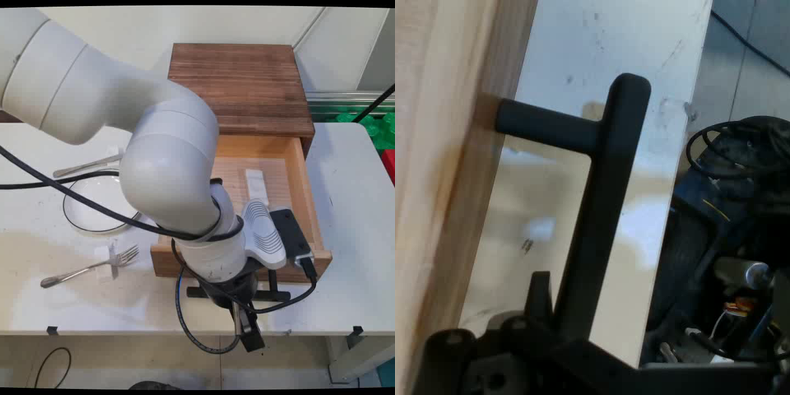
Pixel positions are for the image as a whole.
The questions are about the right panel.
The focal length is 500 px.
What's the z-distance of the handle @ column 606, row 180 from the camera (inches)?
roughly 7.1 inches

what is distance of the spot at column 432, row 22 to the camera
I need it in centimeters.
roughly 13.9 centimeters

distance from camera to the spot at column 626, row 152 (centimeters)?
roughly 18.2 centimeters

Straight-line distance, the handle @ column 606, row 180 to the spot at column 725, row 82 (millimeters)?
roughly 681 millimeters

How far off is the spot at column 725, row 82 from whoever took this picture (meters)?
roughly 0.806 meters

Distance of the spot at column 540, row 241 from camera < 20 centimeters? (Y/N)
N

